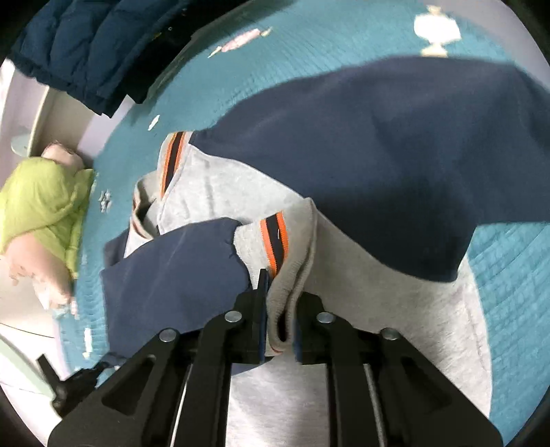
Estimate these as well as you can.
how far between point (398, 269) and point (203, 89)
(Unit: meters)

0.434 meters.

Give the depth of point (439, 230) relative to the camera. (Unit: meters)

0.123 meters.

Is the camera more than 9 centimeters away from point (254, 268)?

Yes.

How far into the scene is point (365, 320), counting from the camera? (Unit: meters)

0.130 meters.

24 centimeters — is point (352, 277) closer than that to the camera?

Yes.

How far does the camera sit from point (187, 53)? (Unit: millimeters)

514 millimeters.

